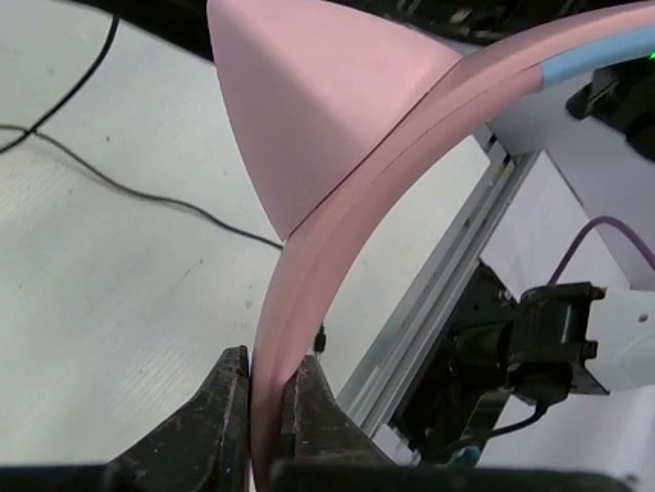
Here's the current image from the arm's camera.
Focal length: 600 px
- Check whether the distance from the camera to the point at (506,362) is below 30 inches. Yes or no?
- Yes.
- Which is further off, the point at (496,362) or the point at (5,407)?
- The point at (496,362).
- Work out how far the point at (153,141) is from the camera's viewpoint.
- 16.9 inches.
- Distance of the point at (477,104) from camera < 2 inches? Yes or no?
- No.
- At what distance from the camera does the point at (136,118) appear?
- 16.7 inches.
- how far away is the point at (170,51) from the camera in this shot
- 17.9 inches.
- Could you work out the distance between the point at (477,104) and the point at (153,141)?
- 14.1 inches.
